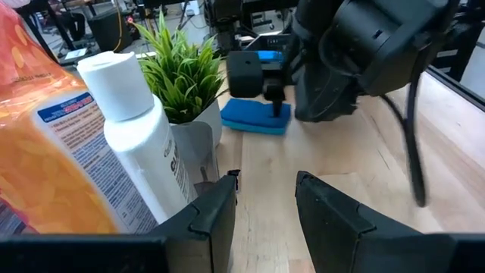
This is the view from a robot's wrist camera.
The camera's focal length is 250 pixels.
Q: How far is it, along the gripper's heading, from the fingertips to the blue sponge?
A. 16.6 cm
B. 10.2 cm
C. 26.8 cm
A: C. 26.8 cm
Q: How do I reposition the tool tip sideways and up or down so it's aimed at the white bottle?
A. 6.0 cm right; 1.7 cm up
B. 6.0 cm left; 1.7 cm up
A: B. 6.0 cm left; 1.7 cm up
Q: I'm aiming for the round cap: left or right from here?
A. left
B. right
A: A. left
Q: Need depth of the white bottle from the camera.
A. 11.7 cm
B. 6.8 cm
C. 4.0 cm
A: A. 11.7 cm
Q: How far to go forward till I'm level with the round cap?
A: 1.7 cm
